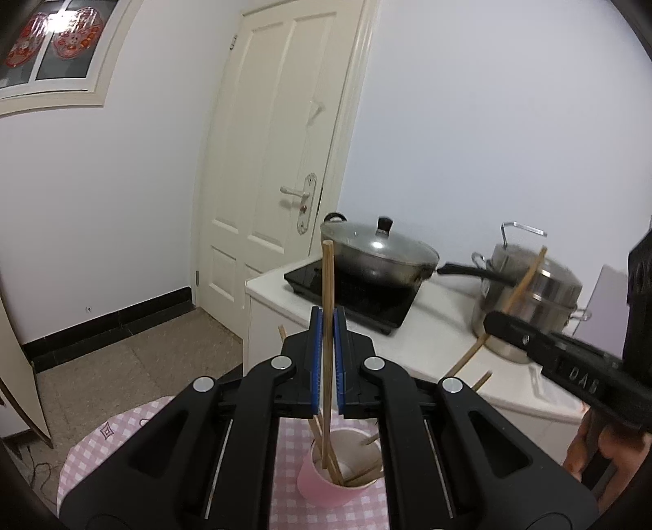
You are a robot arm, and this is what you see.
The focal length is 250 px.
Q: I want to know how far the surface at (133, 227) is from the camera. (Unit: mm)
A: I'd say 1118mm.
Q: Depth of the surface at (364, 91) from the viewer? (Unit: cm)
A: Roughly 81.5cm.
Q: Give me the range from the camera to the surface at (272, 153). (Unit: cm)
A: 107.2cm or so.
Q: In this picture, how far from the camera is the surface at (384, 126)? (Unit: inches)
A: About 32.0in from the camera.
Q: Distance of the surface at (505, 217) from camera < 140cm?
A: yes
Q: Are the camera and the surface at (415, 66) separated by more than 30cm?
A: yes
